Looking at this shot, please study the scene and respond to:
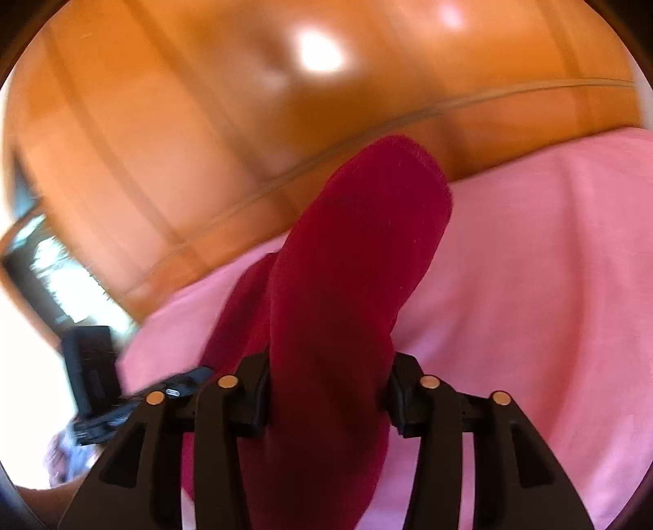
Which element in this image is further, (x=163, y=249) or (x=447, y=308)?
(x=163, y=249)

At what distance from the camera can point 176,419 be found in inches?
2.60

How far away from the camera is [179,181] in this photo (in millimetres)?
540

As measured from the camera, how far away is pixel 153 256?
741mm

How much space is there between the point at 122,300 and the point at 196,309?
0.855 m

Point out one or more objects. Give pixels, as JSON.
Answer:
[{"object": "dark red garment", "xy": [347, 285]}]

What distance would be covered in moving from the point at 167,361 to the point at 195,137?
537 millimetres

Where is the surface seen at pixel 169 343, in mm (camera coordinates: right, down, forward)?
(-410, 189, 555)

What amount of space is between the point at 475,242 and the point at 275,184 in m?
0.423

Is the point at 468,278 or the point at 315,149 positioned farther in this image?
the point at 315,149

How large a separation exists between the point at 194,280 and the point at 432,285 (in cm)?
77.4

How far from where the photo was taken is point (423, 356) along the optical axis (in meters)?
0.226

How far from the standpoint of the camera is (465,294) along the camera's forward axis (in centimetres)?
25.0

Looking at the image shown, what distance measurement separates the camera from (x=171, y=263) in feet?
2.472

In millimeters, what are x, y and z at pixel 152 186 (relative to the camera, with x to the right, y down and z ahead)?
(-483, -241, 552)

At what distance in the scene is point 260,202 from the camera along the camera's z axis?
0.565 m

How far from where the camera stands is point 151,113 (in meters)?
0.405

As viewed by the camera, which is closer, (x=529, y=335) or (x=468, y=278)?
(x=529, y=335)
